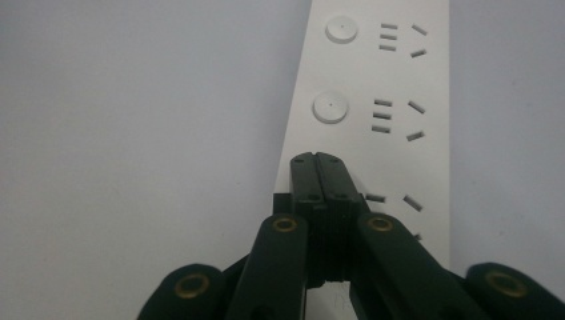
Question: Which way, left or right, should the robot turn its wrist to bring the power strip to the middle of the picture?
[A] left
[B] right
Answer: B

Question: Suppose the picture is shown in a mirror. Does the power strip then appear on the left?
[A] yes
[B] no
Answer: A

